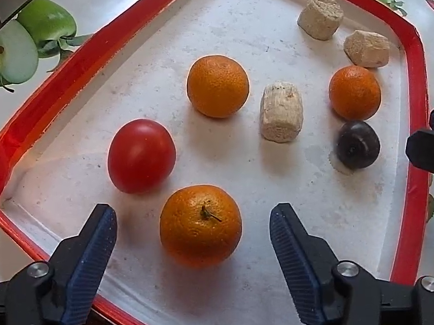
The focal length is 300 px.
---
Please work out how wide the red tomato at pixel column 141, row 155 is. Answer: about 0.030m
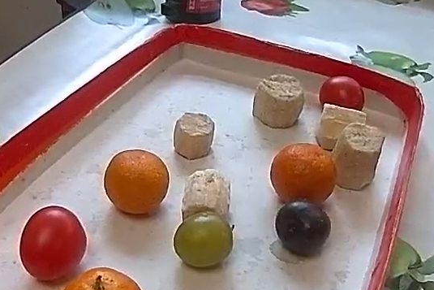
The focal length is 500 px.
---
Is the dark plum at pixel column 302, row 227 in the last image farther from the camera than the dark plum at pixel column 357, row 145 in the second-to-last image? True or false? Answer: true
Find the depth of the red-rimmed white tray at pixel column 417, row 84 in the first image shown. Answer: about 0.188m
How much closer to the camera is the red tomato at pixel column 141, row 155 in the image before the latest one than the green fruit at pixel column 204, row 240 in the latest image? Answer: 0.102m
